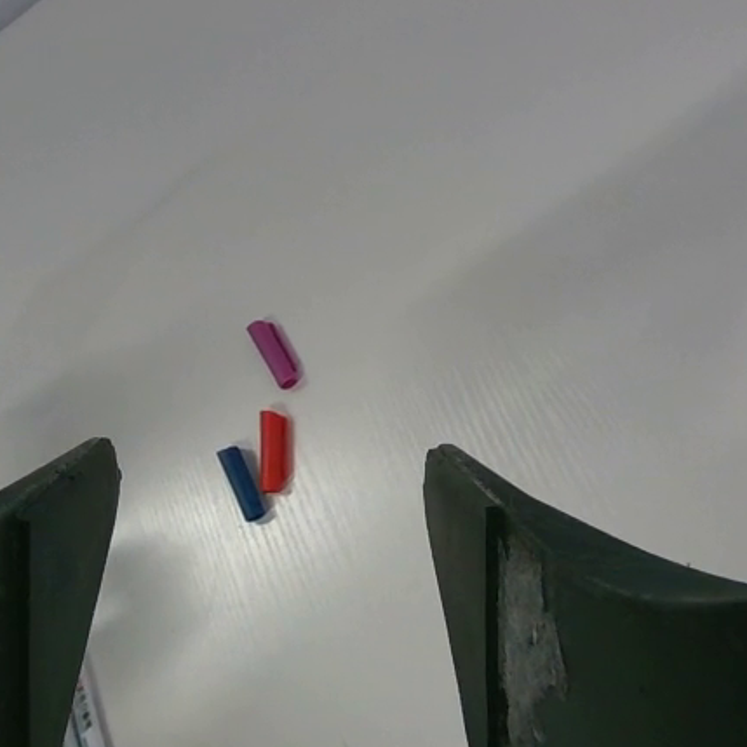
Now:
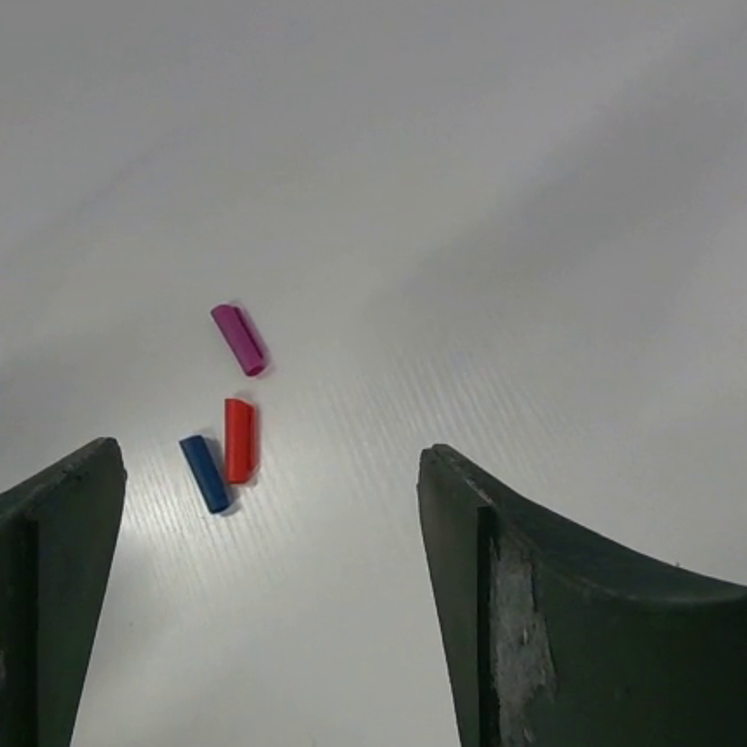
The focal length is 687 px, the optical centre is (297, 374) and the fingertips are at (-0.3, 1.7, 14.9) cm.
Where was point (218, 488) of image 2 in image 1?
[254, 497]
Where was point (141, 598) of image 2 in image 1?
[181, 604]
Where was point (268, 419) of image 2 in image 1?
[301, 430]
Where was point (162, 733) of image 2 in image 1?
[200, 731]
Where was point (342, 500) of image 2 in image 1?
[373, 508]
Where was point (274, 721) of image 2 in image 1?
[308, 722]
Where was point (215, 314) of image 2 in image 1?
[250, 330]
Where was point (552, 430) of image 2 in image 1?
[585, 440]
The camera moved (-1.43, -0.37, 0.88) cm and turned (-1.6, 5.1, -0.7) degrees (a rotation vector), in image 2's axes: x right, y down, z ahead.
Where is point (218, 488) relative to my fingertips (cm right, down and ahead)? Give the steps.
Same point in image 1: (254, 497)
Lens distortion: small
With the camera's turn undone = (254, 497) rotated by (1.6, -5.1, 0.7) degrees = (191, 477)
Parallax in x = 191 - 218 = -27 px
Pixels from centre = 191 - 297 = -106 px
Depth = (focal length * move right - pixels from centre * move ahead) / parallax = (687 * (-1.43) - (-106) * 0.88) / (-27) = (-982.41 - (-93.28)) / (-27) = -889.13 / (-27) = 32.9 cm
Right of the camera = (x - centre x) * depth / focal length = (218 - 297) * 32.9 / 687 = -3.8 cm
Down from the camera = (y - centre y) * depth / focal length = (488 - 374) * 32.9 / 687 = 5.5 cm
Offset = (right, down, depth) - fingertips = (-3.8, 5.5, 32.9) - (-0.3, 1.7, 14.9) = (-3.5, 3.8, 18.0) cm
Between the fingers? no
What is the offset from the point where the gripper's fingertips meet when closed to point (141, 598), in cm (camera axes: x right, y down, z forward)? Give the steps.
Same point in image 1: (181, 604)
Lens distortion: small
With the camera's turn undone = (181, 604) rotated by (1.6, -5.1, 0.7) degrees = (116, 585)
Parallax in x = 116 - 141 = -25 px
Pixels from centre = 116 - 297 = -181 px
Depth = (focal length * move right - pixels from centre * move ahead) / parallax = (687 * (-1.43) - (-181) * 0.88) / (-25) = (-982.41 - (-159.28)) / (-25) = -823.13 / (-25) = 32.9 cm
Right of the camera = (x - centre x) * depth / focal length = (141 - 297) * 32.9 / 687 = -7.5 cm
Down from the camera = (y - centre y) * depth / focal length = (598 - 374) * 32.9 / 687 = 10.7 cm
Offset = (right, down, depth) - fingertips = (-7.5, 10.7, 32.9) - (-0.3, 1.7, 14.9) = (-7.2, 9.0, 18.0) cm
Between the fingers? no
